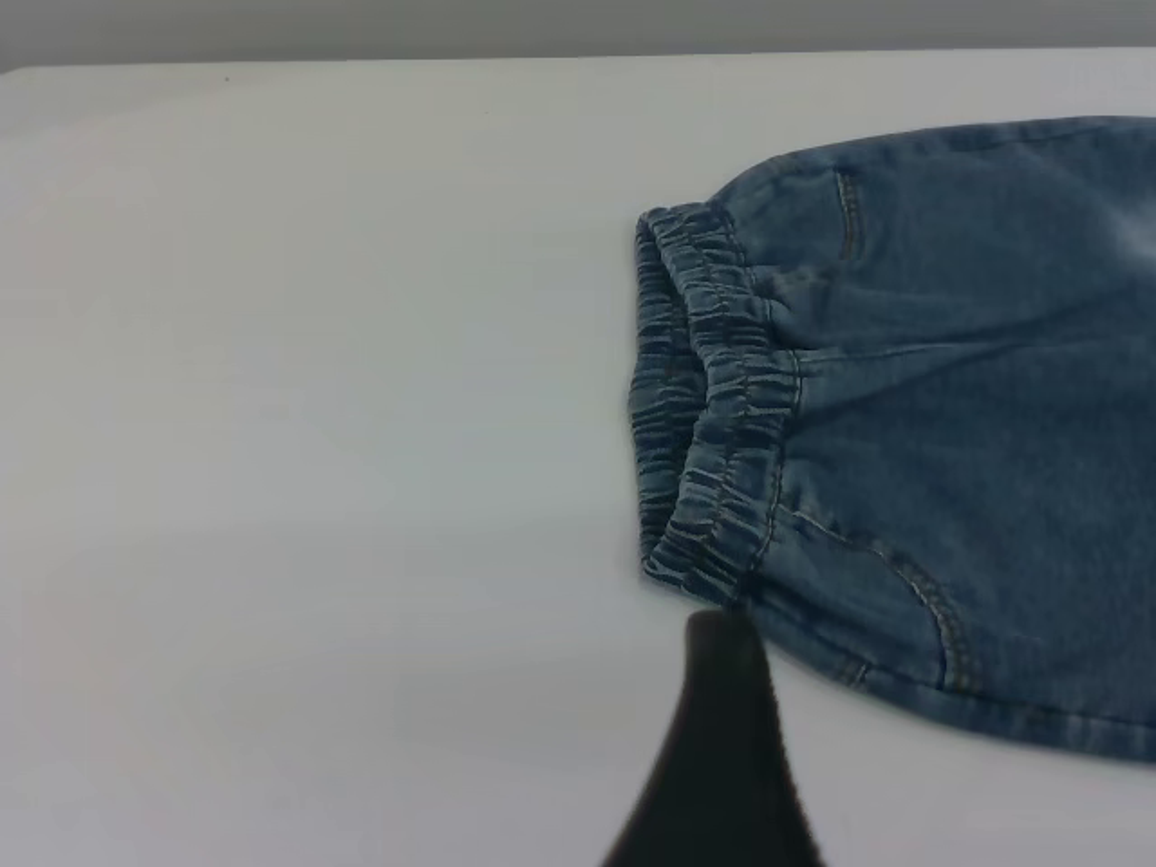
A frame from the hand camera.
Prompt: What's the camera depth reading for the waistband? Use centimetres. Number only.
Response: 50.2

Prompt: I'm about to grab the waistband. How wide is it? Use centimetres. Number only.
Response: 7.8

